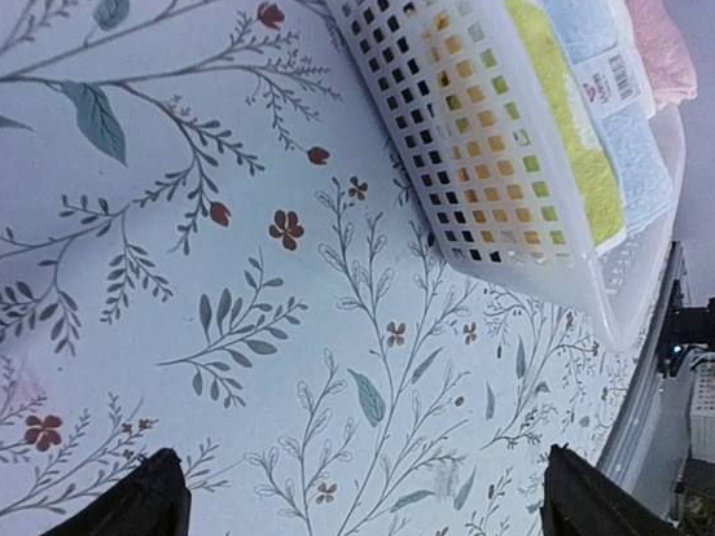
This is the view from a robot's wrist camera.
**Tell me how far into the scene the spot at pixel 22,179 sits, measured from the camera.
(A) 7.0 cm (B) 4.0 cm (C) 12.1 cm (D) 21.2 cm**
C

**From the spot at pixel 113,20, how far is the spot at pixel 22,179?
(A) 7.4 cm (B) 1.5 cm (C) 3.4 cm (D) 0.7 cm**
A

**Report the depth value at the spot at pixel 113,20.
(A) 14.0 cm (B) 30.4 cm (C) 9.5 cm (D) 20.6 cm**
A

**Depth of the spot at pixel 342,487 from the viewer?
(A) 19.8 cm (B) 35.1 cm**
A

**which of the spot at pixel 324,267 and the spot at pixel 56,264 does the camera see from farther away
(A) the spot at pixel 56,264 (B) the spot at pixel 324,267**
B

